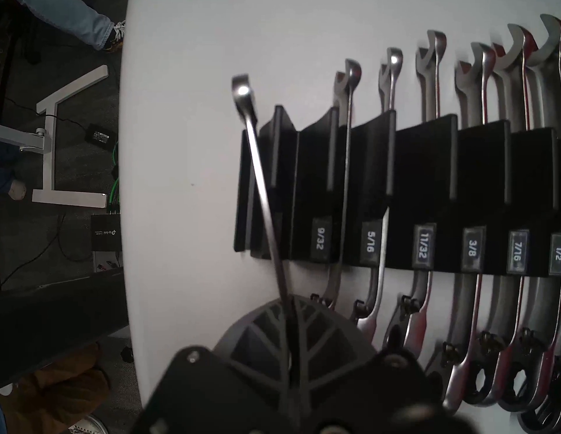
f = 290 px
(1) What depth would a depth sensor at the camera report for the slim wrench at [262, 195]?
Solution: approximately 10.6cm
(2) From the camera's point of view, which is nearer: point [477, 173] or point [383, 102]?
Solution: point [477, 173]
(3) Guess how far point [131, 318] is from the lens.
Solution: approximately 14.2cm
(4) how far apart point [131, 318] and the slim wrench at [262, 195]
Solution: approximately 10.0cm
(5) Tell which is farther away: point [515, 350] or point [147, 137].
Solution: point [147, 137]
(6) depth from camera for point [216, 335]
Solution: approximately 13.3cm
